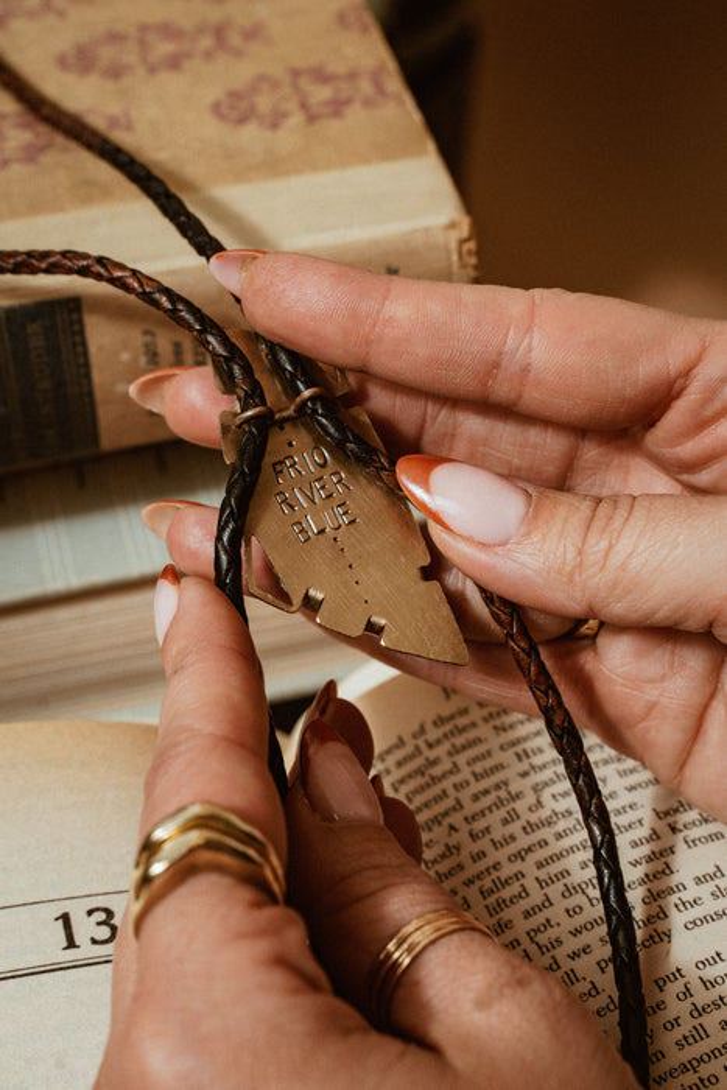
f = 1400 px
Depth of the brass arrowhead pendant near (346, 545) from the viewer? Approximately 24.1 cm
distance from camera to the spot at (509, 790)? Approximately 26.4 cm
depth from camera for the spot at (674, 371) Approximately 25.0 cm
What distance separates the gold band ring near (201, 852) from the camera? Approximately 18.5 cm
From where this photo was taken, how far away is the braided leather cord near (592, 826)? Approximately 23.3 cm
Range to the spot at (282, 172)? Approximately 30.4 cm
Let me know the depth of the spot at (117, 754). Approximately 25.3 cm
